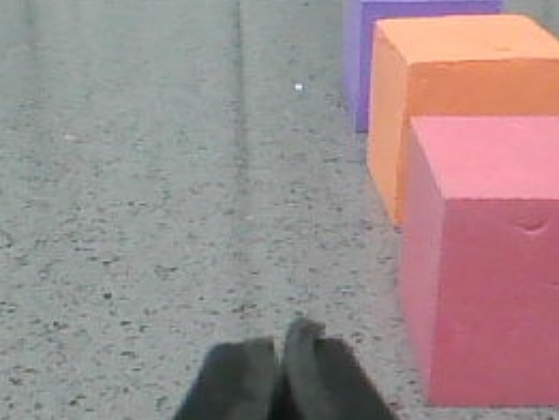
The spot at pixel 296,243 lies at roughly 364mm from the camera.
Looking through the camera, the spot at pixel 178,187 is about 408mm away.
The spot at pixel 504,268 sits 260mm from the camera.
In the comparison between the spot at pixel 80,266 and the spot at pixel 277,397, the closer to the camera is the spot at pixel 277,397.
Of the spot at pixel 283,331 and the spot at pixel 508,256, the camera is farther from the spot at pixel 283,331.
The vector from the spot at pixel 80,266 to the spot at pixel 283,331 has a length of 78mm.
